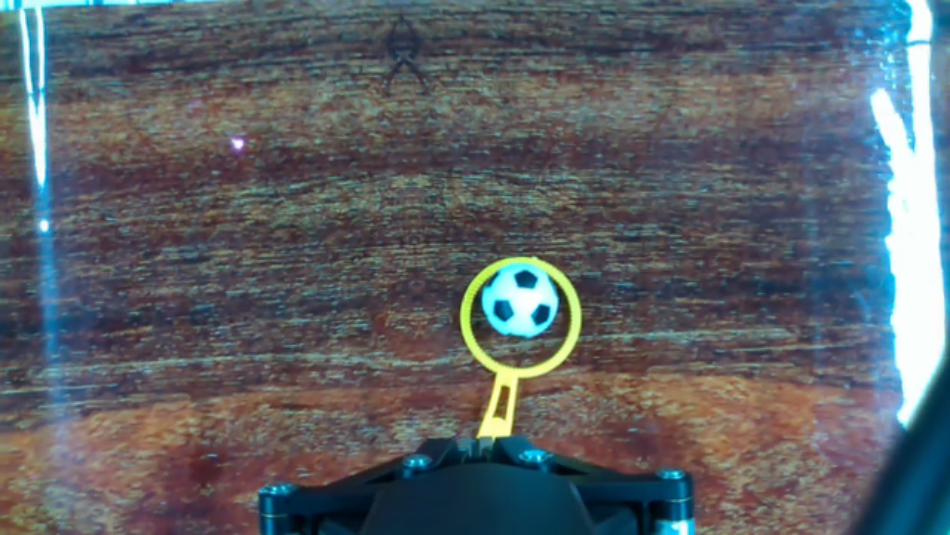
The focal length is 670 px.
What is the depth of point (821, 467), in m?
0.333
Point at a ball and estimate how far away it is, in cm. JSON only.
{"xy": [520, 294], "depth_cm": 29.5}
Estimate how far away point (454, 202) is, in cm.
32.8
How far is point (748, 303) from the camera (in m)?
0.332
